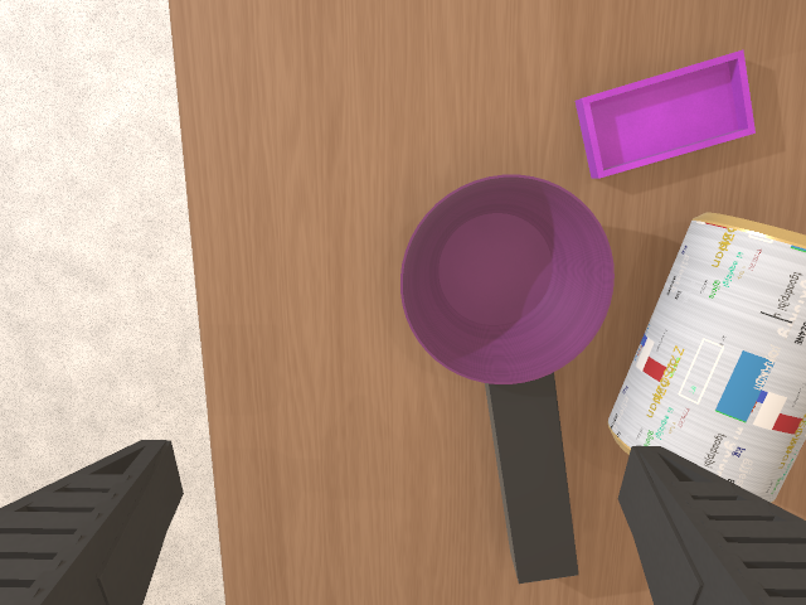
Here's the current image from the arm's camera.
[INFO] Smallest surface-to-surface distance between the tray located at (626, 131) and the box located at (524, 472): 8.9 cm
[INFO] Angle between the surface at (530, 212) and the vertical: 31°
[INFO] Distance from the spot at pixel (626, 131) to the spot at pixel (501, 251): 7.9 cm
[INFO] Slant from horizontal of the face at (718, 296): 55°
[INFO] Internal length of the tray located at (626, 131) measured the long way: 6.6 cm
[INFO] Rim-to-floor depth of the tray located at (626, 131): 0.8 cm
